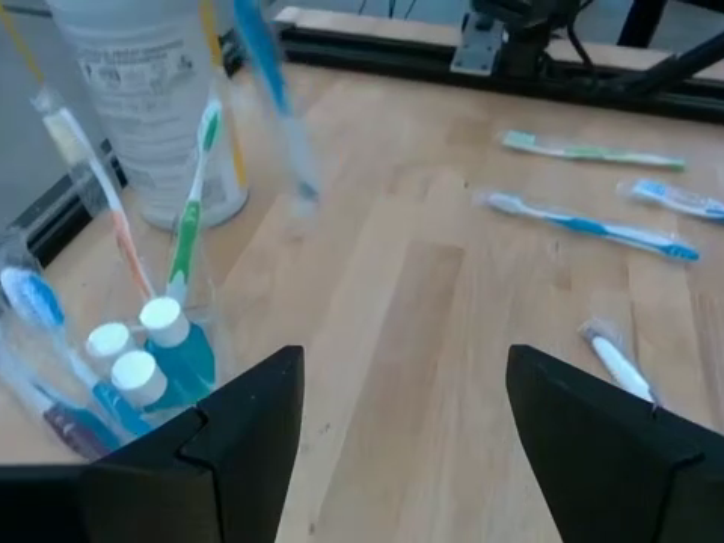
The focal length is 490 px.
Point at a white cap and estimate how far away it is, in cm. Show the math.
Pixel: (165, 322)
Edges: (153, 299), (176, 345)
Span in the image = sqrt((176 - 153)**2 + (345 - 299)**2) = 51 px
True span ~ 2.9 cm
Distance from the camera = focal length * true span / span in the image = 490 * 2.9 / 51 = 27.9 cm
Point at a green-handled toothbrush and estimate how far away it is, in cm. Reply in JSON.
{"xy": [189, 228], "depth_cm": 29.8}
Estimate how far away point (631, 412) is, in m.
0.07
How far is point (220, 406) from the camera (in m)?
0.07
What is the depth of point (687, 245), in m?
0.43
